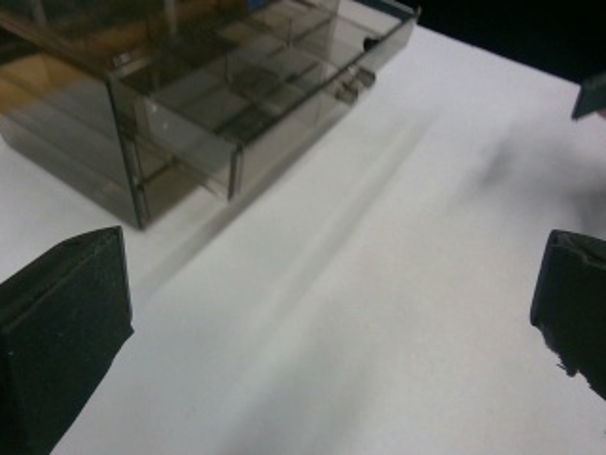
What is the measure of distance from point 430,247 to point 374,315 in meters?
0.074

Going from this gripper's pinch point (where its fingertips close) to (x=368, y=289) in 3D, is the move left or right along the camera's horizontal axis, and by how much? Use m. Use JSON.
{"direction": "right", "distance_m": 0.034}

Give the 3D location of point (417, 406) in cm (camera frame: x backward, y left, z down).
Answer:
(-21.4, -5.9, 9.3)

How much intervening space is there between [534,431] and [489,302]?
0.251ft

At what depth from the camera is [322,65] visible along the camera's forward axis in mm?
364

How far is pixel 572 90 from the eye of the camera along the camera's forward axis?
482mm

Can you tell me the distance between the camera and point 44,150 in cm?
26.1

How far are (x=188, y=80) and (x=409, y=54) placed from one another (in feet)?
1.108

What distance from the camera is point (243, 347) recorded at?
0.721ft

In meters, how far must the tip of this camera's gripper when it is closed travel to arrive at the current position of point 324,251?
0.158

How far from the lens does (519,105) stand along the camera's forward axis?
43.9 cm

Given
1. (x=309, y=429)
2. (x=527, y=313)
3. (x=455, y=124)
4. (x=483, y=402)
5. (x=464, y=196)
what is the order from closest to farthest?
1. (x=309, y=429)
2. (x=483, y=402)
3. (x=527, y=313)
4. (x=464, y=196)
5. (x=455, y=124)

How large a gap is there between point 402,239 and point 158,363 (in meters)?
0.175

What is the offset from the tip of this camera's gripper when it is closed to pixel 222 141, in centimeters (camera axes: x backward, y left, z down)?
(-6.0, 4.1, -4.4)

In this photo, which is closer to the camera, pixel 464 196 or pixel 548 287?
pixel 548 287

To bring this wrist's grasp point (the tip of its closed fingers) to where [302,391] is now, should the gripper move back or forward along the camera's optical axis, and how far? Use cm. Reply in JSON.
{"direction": "forward", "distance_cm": 9.6}

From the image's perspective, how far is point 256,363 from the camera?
216 millimetres

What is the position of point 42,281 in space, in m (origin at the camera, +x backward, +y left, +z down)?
(-0.064, 0.042, 0.009)

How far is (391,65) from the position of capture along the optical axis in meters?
0.456

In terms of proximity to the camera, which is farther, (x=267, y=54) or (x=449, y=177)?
(x=449, y=177)

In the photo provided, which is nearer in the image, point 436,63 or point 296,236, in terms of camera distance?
point 296,236

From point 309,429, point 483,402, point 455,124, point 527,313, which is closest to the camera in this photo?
point 309,429

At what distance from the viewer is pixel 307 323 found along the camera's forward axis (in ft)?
0.774

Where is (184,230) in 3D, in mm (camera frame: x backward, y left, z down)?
(-265, 77, 2)

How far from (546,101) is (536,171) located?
0.453ft

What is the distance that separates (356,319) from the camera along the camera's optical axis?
24.2 cm

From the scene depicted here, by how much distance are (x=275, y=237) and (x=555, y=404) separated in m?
0.186
